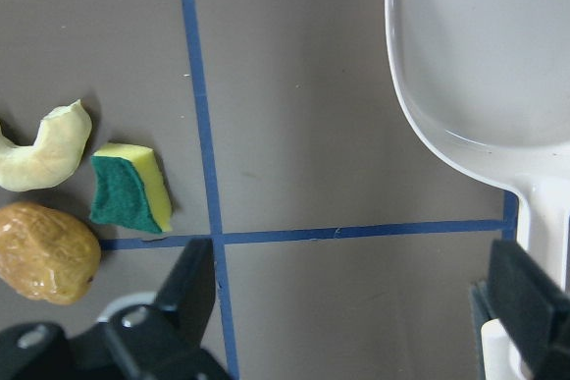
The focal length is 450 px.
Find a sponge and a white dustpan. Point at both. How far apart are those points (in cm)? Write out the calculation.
Sponge: at (130, 198), depth ≈ 33.6 cm
White dustpan: at (505, 22), depth ≈ 32.7 cm
Offset in the image plane ≈ 30.2 cm
Depth offset = 33.6 − 32.7 = 0.9 cm
Total distance = √(offset in the image plane² + depth offset²) = √(30.2² + 0.9²) = 30.2 cm
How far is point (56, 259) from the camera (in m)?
0.33
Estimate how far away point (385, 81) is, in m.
0.34
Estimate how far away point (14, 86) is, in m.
0.34
